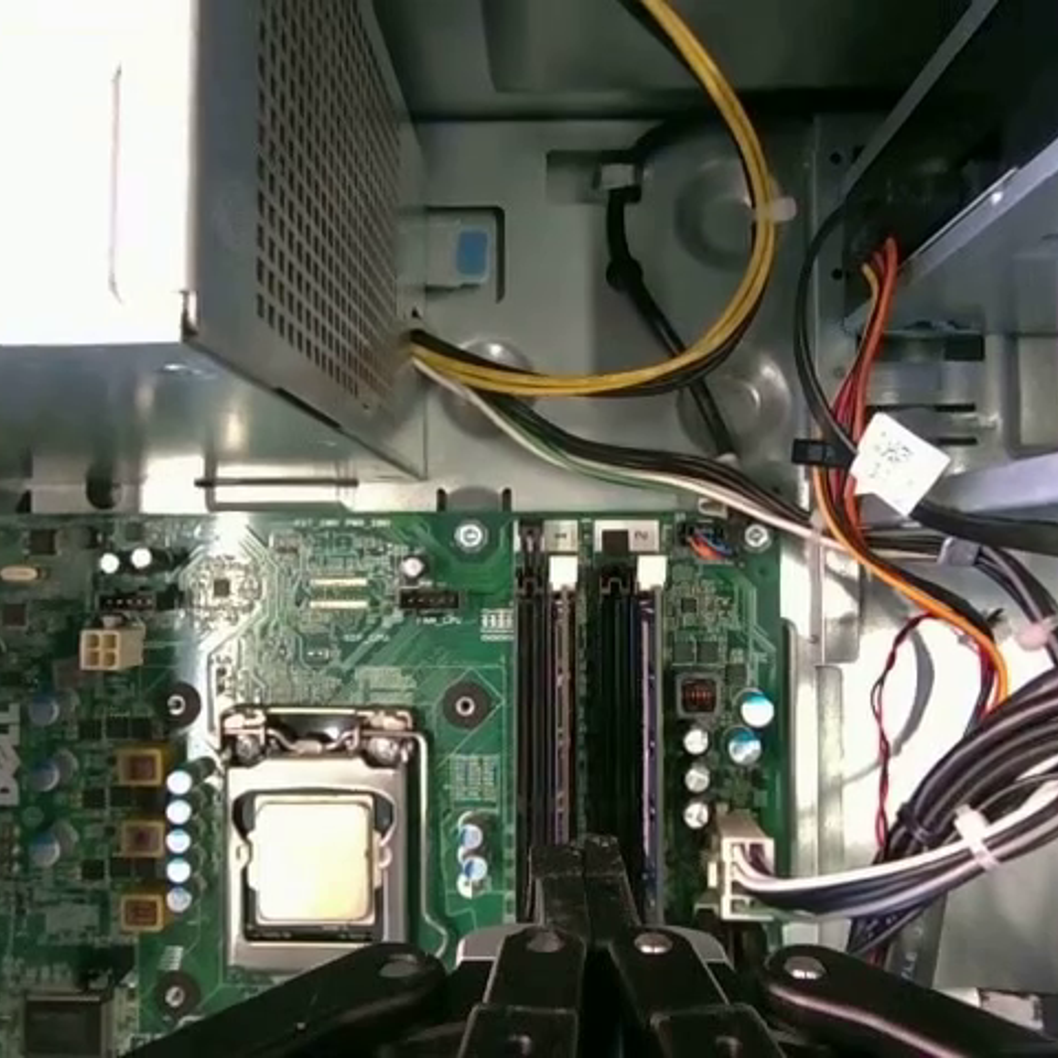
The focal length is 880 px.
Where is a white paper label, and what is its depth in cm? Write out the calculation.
Pixel: (895, 468)
Edges: (859, 444), (927, 489)
Apparent size = sqrt((927 - 859)^2 + (489 - 444)^2) = 82 px
Actual size ≈ 1.3 cm
Distance from the camera = focal length * actual size / apparent size = 880 * 1.3 / 82 = 14.0 cm
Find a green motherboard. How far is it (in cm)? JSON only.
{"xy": [190, 759], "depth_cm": 22.3}
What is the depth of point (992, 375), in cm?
22.7
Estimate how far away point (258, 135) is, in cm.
10.3
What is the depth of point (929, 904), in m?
0.16
